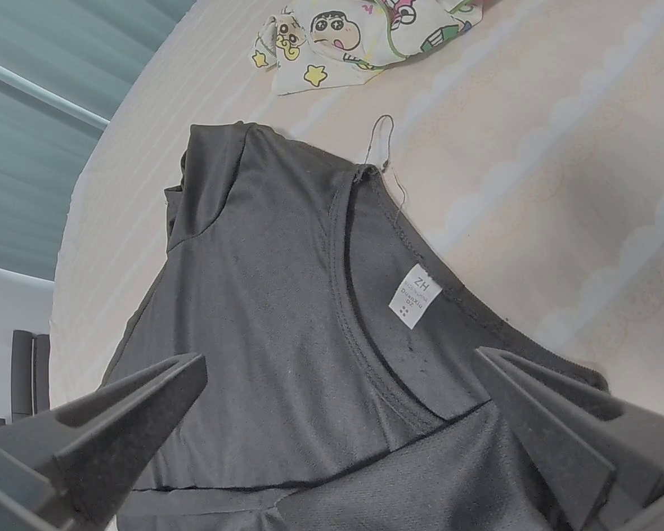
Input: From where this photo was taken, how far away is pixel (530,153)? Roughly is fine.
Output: 13 centimetres
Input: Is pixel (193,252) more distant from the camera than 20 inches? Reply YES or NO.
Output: NO
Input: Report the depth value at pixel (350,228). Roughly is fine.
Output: 19 centimetres
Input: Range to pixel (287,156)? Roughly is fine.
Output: 21 centimetres
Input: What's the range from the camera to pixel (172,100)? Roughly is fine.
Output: 47 centimetres
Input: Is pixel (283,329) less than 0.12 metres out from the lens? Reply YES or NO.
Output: NO
